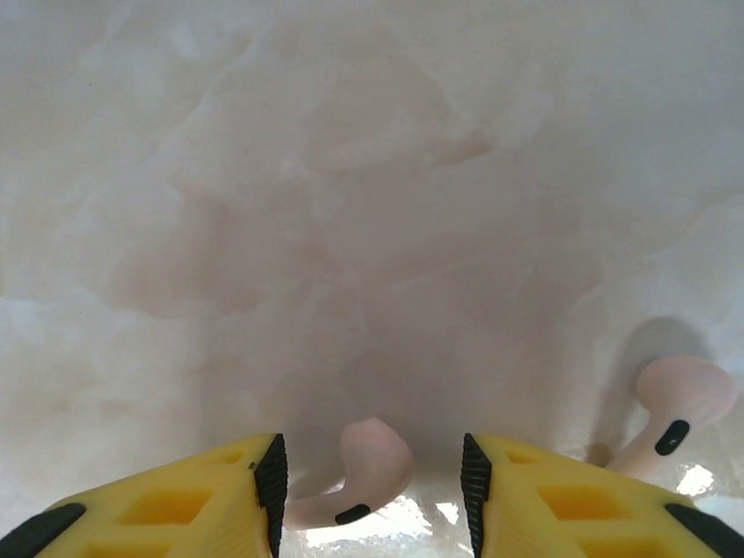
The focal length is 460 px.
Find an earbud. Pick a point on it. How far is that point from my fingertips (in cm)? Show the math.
Where the fingertips would meet: at (375, 456), depth ≈ 9.3 cm
Earbud: at (378, 459), depth ≈ 9.0 cm
Forward = object depth − fingertip depth = 9.0 − 9.3 = -0.3 cm
Right of the fingertips ≈ 0.1 cm
Down from the fingertips ≈ -0.1 cm
Total distance = √(forward² + right² + down²) = √((-0.3)² + 0.1² + (-0.1)²) = 0.3 cm
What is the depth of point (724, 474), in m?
0.094
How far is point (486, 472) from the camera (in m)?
0.076
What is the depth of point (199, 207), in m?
0.096
